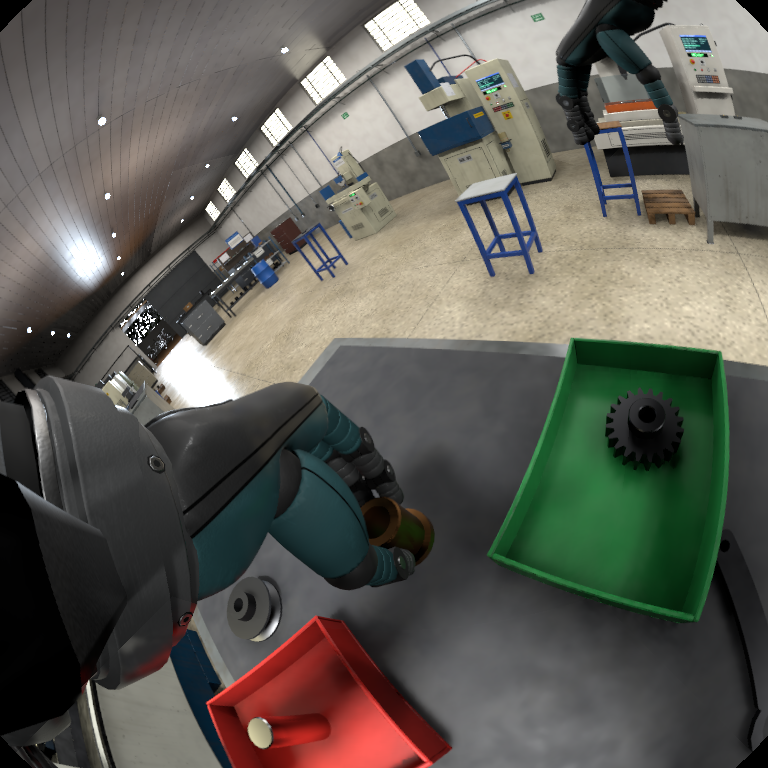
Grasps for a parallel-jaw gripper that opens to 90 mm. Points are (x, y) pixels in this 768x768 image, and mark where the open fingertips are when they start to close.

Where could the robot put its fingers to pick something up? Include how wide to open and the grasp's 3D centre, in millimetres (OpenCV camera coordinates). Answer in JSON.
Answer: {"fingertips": [[281, 705], [296, 756]], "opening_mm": 51, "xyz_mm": [-77, 280, 131]}

